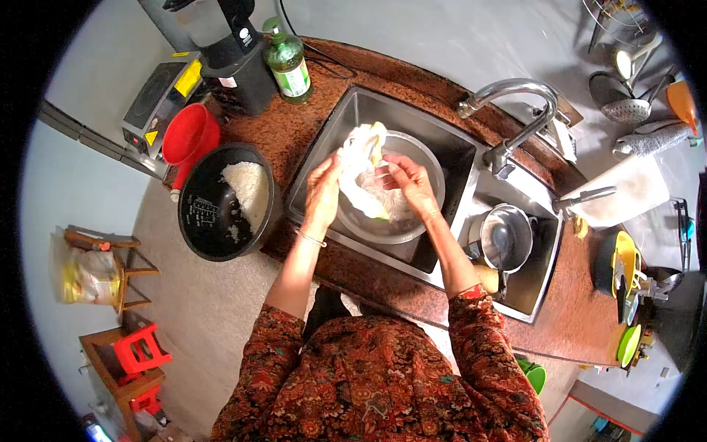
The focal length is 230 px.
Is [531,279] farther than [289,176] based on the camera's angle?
Yes

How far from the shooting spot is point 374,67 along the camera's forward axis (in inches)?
21.21

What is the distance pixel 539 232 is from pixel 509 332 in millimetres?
376

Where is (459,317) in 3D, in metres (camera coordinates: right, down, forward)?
(0.157, 0.162, 0.344)

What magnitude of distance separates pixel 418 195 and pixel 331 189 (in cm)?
14.7

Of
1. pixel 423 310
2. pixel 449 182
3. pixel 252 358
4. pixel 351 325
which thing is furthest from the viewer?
pixel 449 182

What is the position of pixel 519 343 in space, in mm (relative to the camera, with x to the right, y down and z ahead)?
(454, 359, 497)

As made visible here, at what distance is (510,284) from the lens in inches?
30.03

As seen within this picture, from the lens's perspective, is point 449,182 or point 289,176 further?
point 449,182

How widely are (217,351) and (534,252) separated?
6.322 ft

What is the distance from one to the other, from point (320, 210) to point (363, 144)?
0.134 m

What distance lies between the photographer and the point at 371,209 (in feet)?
1.615

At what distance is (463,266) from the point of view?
36.1 centimetres

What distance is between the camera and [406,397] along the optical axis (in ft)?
0.609

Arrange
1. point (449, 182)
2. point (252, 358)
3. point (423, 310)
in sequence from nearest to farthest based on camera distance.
point (252, 358) → point (423, 310) → point (449, 182)

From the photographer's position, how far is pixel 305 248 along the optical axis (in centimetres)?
34.2

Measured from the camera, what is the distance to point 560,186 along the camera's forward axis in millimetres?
549

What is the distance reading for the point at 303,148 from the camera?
1.783 feet

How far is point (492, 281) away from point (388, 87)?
25.60 inches

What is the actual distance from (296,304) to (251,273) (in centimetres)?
114.7

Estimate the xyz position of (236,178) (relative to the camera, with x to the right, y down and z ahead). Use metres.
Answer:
(-0.300, -0.104, 0.450)

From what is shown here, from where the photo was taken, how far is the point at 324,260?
52.2cm

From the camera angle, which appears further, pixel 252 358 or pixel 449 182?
pixel 449 182
